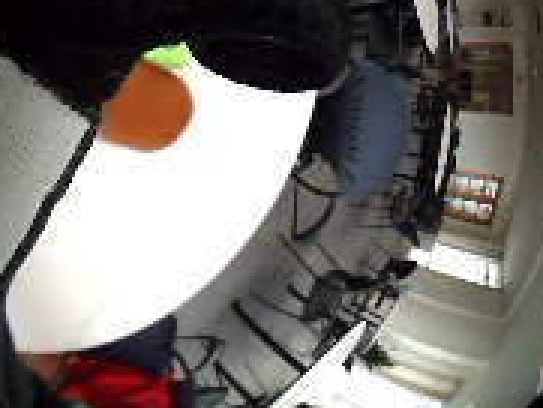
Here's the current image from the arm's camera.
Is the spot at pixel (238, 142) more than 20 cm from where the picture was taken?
yep
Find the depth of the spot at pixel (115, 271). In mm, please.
265 mm
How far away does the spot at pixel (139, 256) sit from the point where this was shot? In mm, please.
280 mm
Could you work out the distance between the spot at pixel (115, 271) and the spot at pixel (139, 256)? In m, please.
0.04 m
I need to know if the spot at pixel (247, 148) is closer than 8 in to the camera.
nope
